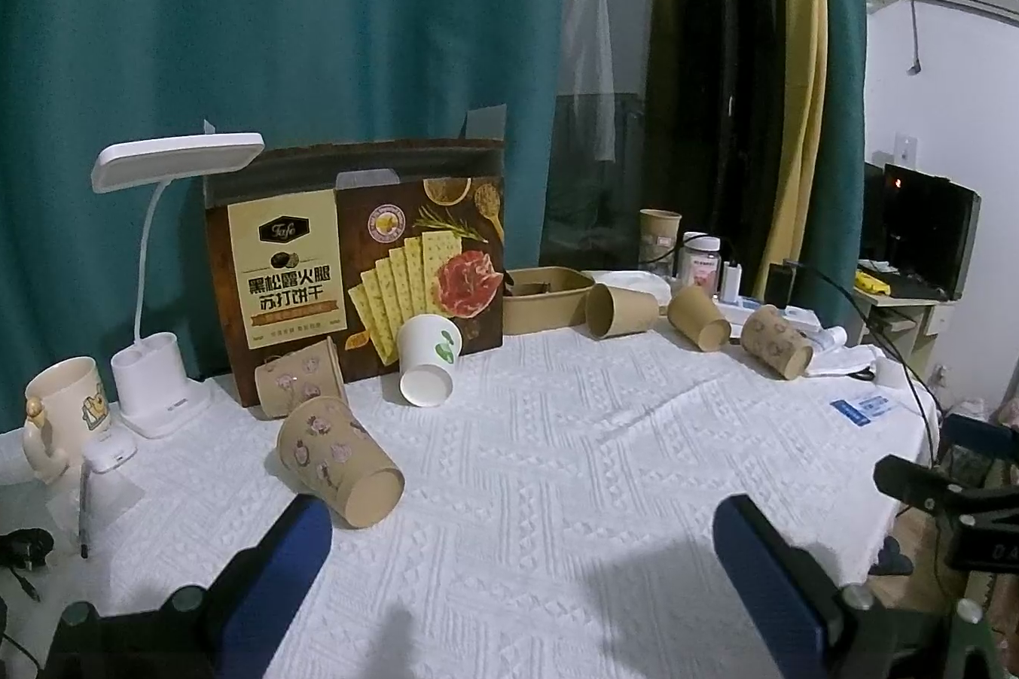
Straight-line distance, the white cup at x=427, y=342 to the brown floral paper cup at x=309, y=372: 0.125 m.
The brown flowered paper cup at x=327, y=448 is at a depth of 0.307 m.
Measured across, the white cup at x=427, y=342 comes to 0.057 m.
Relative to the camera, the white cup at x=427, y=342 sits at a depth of 0.471 m.
